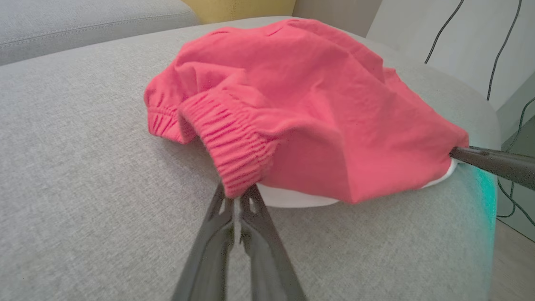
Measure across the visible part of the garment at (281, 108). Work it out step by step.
Real size: about 16.2 cm
Opposite edges: (197, 38), (386, 195)
Size in the image = sqrt((386 - 197)^2 + (195 - 38)^2) = 246 px
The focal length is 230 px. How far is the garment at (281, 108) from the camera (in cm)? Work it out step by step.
Distance = focal length * real size / size in the image = 230 * 16.2 / 246 = 15.1 cm
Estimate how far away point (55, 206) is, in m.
0.12
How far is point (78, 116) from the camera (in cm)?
17.5
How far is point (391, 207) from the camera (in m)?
0.17
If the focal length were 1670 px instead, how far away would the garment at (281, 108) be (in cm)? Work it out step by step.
Distance = focal length * real size / size in the image = 1670 * 16.2 / 246 = 110.0 cm
